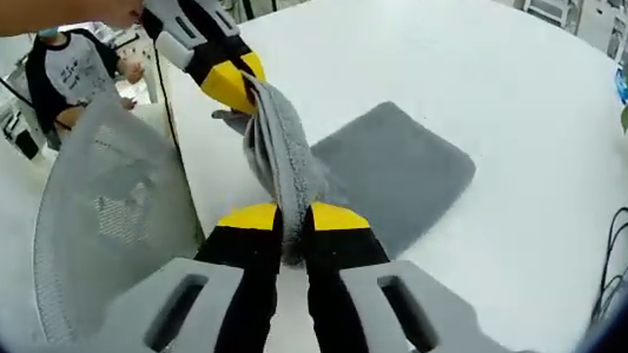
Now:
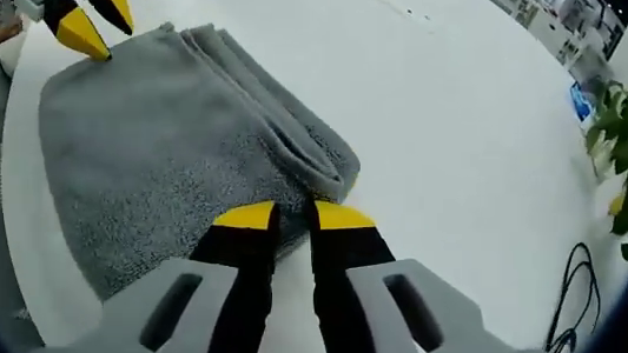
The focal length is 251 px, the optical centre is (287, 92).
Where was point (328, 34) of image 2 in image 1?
[427, 97]
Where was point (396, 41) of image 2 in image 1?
[470, 91]
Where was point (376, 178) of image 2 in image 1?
[469, 180]
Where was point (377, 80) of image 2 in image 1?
[462, 123]
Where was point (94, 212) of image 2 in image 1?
hidden
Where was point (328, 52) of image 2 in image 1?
[430, 110]
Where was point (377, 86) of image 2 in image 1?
[463, 127]
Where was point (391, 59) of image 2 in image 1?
[468, 106]
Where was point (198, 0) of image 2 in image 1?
[331, 84]
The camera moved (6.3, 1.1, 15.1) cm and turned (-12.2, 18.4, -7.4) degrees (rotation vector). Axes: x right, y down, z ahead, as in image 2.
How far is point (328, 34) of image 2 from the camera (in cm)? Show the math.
Same point in image 1: (427, 97)
Lens distortion: too large to triangulate
Depth by eye ≈ 28.5 cm
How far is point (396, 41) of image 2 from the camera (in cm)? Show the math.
Same point in image 1: (470, 91)
Lens distortion: too large to triangulate
Depth by eye ≈ 29.8 cm
